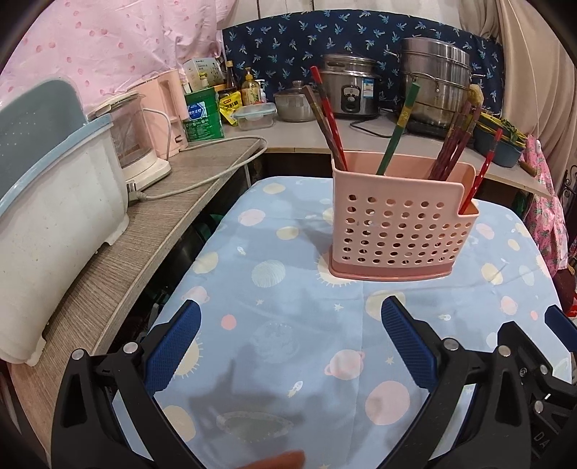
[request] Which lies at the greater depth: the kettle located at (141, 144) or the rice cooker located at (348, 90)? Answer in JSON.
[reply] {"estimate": "rice cooker"}
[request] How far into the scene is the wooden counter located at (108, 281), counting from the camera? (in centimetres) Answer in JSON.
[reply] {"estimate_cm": 21.7}
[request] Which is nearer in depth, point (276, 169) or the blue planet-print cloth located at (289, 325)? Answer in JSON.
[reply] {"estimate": "blue planet-print cloth located at (289, 325)"}
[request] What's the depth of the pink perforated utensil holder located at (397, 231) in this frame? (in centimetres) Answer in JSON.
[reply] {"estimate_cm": 21.7}
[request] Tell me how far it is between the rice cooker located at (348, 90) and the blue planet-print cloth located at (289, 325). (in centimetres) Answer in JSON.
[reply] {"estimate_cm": 76.6}
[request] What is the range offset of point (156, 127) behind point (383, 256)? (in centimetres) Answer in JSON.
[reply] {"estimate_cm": 21.6}
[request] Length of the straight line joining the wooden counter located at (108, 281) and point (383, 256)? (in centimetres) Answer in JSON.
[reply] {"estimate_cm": 35.4}
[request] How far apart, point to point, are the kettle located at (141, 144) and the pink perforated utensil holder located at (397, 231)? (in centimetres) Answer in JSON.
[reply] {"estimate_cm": 61.0}
